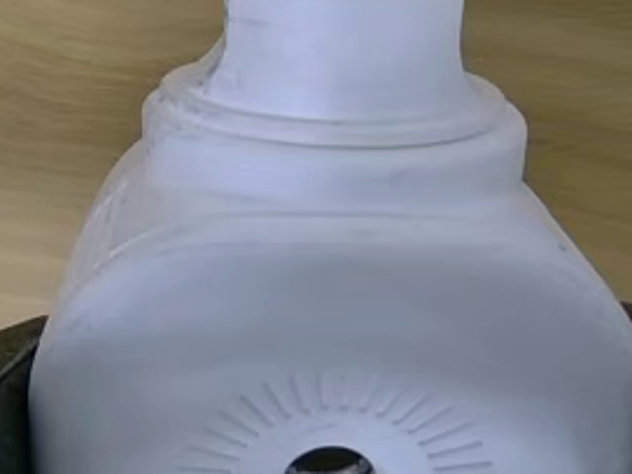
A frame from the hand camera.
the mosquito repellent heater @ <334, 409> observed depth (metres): 0.079
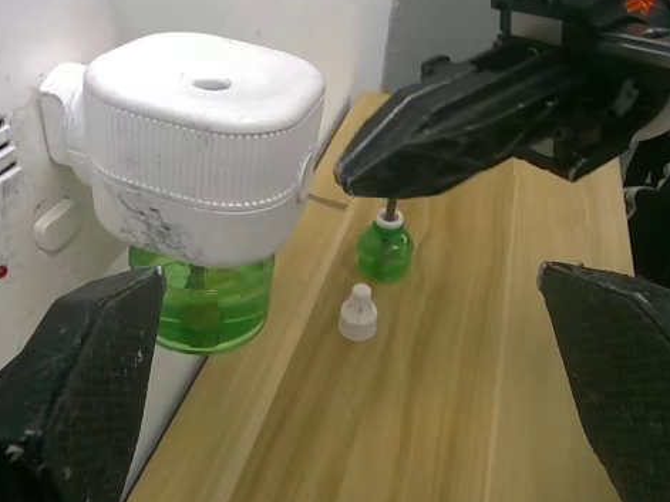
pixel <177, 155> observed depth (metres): 0.121
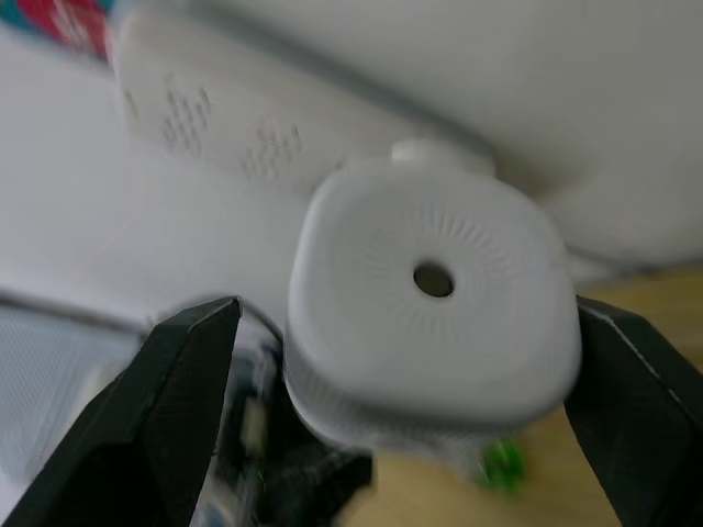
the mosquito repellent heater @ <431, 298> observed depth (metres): 0.083
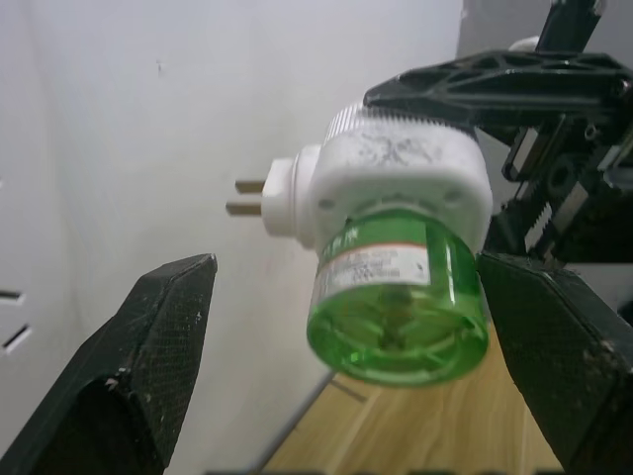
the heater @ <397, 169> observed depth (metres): 0.089
